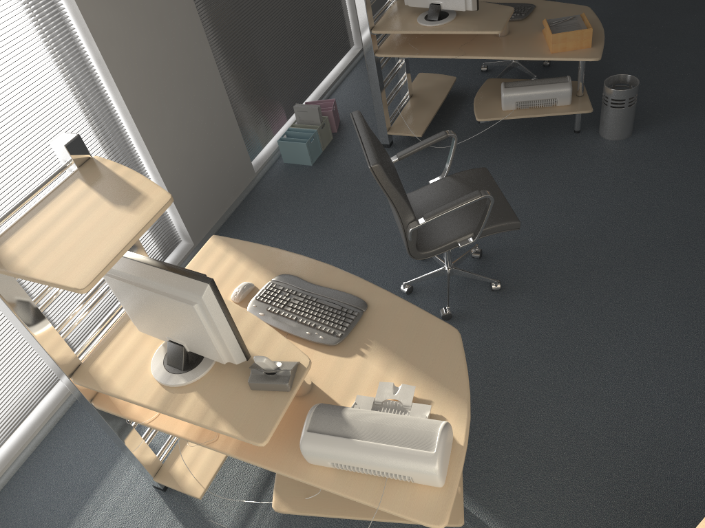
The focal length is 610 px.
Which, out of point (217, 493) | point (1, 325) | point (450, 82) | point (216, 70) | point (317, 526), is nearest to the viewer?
point (317, 526)

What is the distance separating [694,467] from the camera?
95.6 inches

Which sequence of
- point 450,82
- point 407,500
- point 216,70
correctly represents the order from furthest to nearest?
point 450,82, point 216,70, point 407,500

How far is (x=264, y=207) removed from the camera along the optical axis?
13.9ft

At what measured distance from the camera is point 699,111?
412cm

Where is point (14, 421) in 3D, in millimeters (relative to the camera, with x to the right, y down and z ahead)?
(-1701, 796, 3076)

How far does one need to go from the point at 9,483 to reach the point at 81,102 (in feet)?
6.35

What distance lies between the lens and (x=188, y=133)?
3.79 metres

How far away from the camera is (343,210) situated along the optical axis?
407 cm

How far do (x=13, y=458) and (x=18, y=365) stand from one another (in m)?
0.46

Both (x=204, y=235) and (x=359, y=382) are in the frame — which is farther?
(x=204, y=235)

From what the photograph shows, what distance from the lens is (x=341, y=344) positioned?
227 centimetres

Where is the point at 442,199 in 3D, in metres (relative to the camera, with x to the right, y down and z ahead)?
(0.46, -0.33, 3.11)

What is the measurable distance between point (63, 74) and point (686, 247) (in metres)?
3.34

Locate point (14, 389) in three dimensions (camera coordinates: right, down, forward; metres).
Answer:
(-1.69, 0.63, 3.04)

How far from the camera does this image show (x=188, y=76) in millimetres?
3712

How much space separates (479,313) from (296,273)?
111 cm

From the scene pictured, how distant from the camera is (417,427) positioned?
5.88ft

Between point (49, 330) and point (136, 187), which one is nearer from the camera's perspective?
point (136, 187)

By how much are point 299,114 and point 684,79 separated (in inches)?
111

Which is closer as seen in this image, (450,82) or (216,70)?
(216,70)

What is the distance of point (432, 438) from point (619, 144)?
302 cm

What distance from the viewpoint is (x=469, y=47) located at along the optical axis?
3.82 meters
